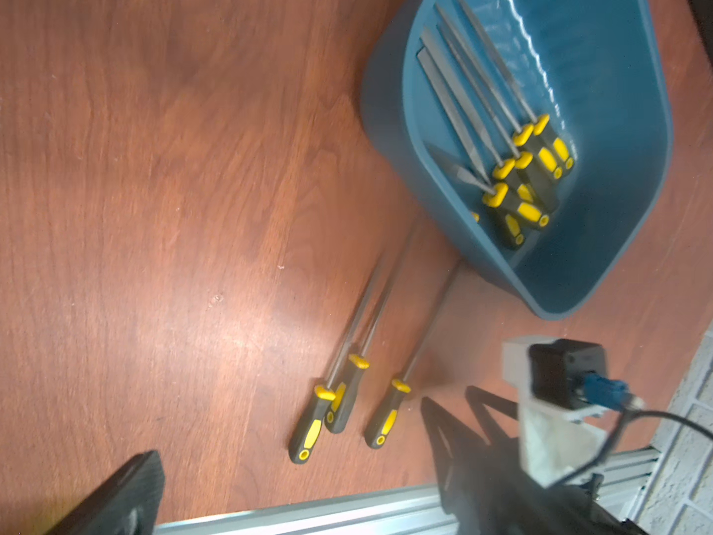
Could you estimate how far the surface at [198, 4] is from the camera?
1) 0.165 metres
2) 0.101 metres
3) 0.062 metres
1) 0.165 metres
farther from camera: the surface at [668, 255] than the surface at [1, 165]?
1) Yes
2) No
1) Yes
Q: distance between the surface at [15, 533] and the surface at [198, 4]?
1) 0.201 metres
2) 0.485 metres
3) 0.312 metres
3) 0.312 metres
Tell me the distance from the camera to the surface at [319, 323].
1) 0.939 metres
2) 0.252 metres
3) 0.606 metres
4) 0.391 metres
2) 0.252 metres
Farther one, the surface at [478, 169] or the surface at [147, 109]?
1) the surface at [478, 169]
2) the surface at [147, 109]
1) the surface at [478, 169]
